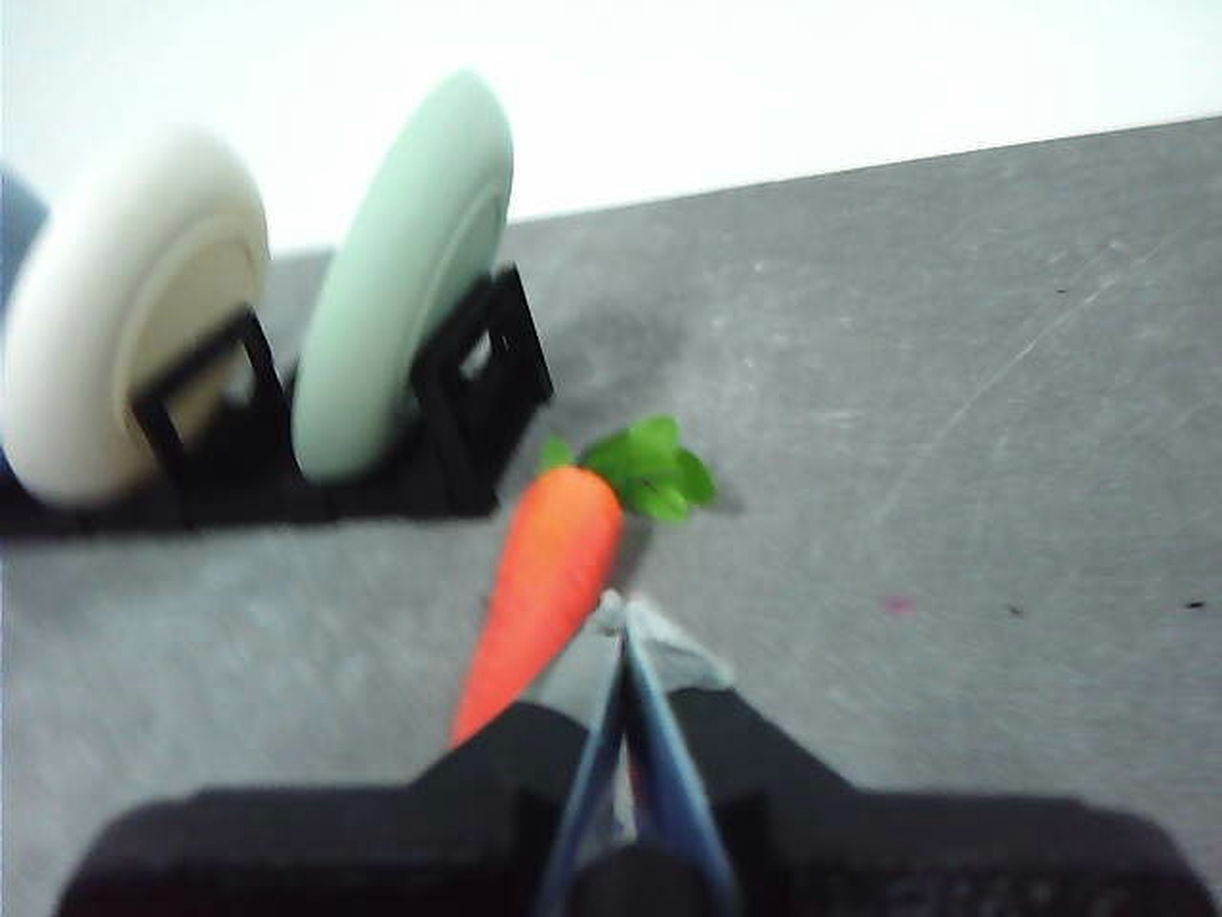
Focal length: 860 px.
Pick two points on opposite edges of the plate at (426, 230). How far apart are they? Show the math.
Real size ≈ 18.1 cm
Edges: (306, 474), (494, 98)
Size in pixels = sqrt((494 - 306)^2 + (474 - 98)^2) = 420 px
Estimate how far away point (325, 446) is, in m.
0.365
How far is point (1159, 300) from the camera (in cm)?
43.1
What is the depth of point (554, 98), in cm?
73.5
